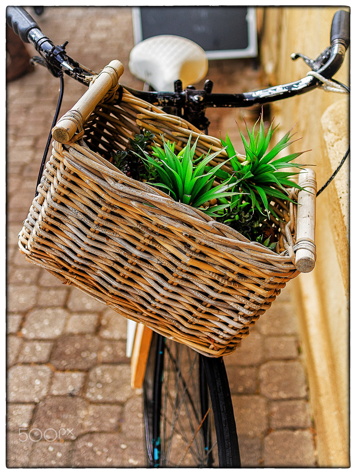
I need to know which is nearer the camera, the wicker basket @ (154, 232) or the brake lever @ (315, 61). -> the wicker basket
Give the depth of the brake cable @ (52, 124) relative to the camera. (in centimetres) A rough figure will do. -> 93 centimetres
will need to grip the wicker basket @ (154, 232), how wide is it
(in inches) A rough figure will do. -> 14 inches
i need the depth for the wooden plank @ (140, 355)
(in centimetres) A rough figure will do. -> 130 centimetres
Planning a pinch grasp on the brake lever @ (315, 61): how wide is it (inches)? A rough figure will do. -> 1 inch
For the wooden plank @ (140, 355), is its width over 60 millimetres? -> no
